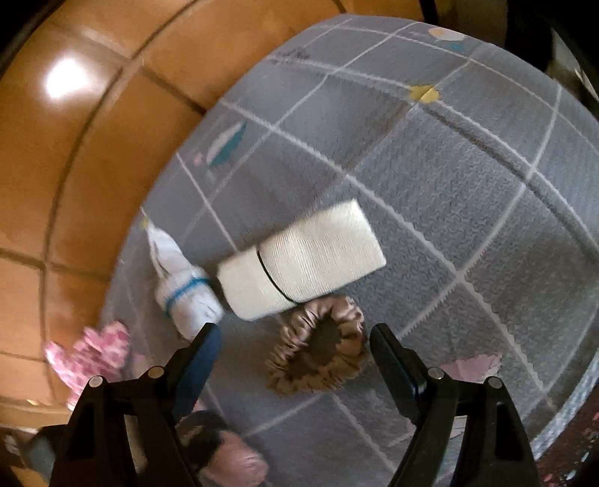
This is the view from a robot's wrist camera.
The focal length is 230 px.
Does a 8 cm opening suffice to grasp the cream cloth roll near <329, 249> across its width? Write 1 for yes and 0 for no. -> 1
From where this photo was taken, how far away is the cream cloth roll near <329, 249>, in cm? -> The cream cloth roll near <329, 249> sits about 12.0 cm away.
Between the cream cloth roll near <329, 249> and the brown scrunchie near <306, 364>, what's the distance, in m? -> It comes to 0.078 m.
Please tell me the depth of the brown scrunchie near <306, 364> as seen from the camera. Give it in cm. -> 14.2 cm.
